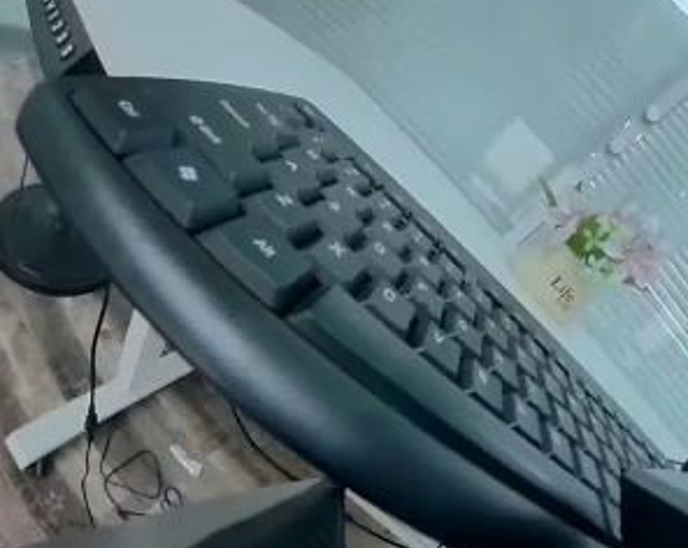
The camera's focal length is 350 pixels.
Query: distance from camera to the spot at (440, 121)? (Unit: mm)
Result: Roughly 653 mm
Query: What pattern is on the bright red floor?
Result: The floor isn't red; it's brownish-grey with a wood look.
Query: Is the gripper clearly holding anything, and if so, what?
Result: The dark jaws at the bottom edge appear to be on either side of the keyboard, but a firm grip isn't clear.
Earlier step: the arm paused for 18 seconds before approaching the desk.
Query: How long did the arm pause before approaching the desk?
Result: The arm paused for 18 seconds.
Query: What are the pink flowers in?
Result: The pink flowers are in a pale pot with writing on it.
